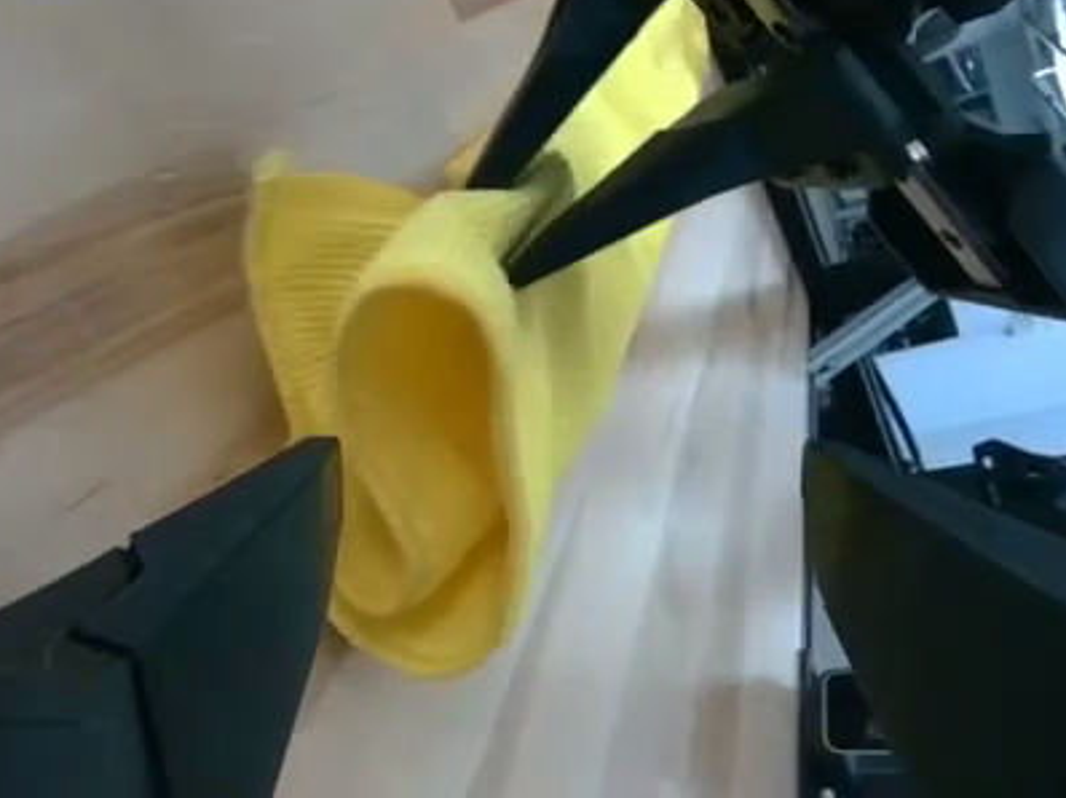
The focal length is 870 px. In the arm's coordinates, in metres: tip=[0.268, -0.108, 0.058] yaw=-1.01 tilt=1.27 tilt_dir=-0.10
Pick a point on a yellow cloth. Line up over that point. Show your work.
Yellow cloth: at (448, 370)
Going straight down, the gripper lands at: (226, 533)
Gap right in the image ≈ 0.010 m
Gap up in the image ≈ 0.025 m
Image right, in the arm's axes = (cos(yaw), sin(yaw)) = (cos(-1.01), sin(-1.01)) = (0.532, -0.847)
Image up, in the arm's axes = (-sin(yaw), cos(yaw)) = (0.847, 0.532)
Move = gap right × image right + gap up × image up = 0.010 × (0.532, -0.847) + 0.025 × (0.847, 0.532) = (0.026, 0.005) m
Goal = tip + move = (0.268, -0.108) + (0.026, 0.005) = (0.294, -0.103) m
Length of the move = √(0.026² + 0.005²) = 0.026 m
Lined up before moving (within 0.02 m)? 0.026 ≥ 0.02, so no
